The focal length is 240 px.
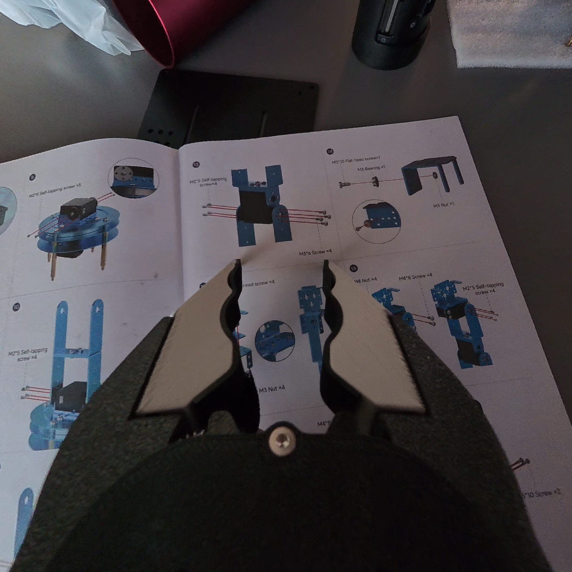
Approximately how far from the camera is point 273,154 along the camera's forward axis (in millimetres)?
172

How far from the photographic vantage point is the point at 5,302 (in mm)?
146

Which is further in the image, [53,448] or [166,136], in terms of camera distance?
[166,136]

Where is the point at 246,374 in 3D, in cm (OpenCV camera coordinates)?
(-2.3, 5.1, 13.7)

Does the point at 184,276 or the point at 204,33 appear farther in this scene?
the point at 204,33

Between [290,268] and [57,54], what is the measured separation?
0.275 m

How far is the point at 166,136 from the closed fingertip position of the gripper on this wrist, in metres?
0.136

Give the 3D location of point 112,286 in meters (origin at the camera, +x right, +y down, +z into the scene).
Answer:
(-0.104, 0.000, 0.144)

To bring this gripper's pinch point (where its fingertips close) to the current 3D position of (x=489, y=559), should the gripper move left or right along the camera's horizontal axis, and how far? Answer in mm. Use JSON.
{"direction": "right", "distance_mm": 32}

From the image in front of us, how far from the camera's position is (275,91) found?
0.189 meters

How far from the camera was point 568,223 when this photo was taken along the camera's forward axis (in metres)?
0.159

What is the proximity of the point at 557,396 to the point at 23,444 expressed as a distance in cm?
29.3

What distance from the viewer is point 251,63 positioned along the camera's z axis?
0.197 meters

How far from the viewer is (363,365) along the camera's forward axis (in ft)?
0.240

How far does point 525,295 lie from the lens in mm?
148

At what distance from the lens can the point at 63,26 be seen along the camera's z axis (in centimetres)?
21.1

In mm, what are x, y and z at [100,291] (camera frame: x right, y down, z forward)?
(-111, 3, 143)

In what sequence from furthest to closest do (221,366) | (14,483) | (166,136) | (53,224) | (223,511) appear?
1. (166,136)
2. (53,224)
3. (14,483)
4. (221,366)
5. (223,511)

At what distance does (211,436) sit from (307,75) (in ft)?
0.816

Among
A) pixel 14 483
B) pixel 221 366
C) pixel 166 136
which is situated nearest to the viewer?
pixel 221 366

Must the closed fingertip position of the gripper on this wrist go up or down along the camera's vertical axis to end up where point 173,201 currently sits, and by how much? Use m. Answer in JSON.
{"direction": "up", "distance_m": 0.042}

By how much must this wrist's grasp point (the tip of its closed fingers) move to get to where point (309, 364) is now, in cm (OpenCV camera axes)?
(1.4, 6.0, -1.4)

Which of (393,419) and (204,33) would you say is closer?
(393,419)

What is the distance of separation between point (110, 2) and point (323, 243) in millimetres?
233

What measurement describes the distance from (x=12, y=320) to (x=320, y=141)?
0.752 ft

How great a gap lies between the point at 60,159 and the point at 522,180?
1.043 ft

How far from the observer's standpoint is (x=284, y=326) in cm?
14.3
